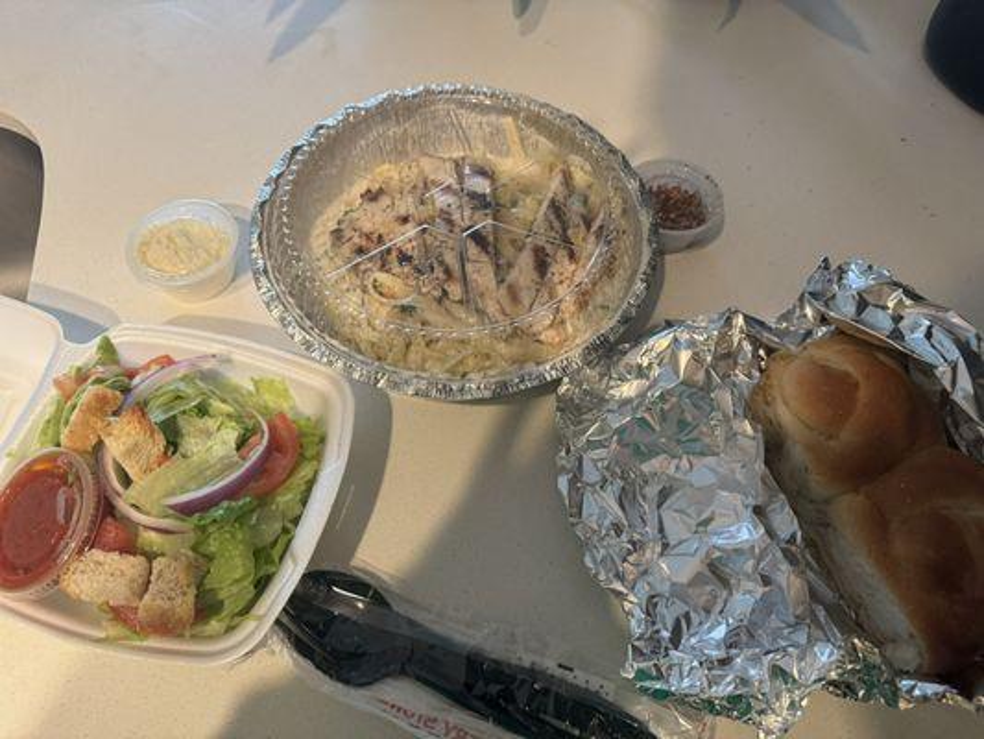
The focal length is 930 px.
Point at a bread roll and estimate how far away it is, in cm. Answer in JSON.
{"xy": [839, 416], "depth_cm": 42.3}
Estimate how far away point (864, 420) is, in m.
0.420
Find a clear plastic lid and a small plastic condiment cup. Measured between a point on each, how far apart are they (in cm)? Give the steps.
Clear plastic lid: pixel (455, 235), depth ≈ 52.9 cm
Small plastic condiment cup: pixel (198, 278), depth ≈ 52.1 cm
Gap across the image ≈ 14.5 cm
Depth gap = 52.9 − 52.1 = 0.8 cm
Total distance = √(gap across the image² + depth gap²) = √(14.5² + 0.8²) = 14.5 cm
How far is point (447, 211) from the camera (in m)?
0.536
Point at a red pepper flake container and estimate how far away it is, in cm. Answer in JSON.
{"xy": [682, 202], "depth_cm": 55.8}
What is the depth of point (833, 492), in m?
0.430
